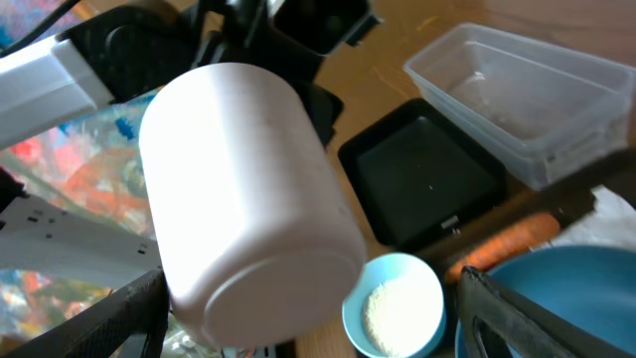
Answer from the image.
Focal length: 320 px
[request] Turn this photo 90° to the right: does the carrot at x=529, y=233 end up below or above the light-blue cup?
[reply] below
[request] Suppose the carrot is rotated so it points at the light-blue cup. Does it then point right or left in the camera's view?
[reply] left
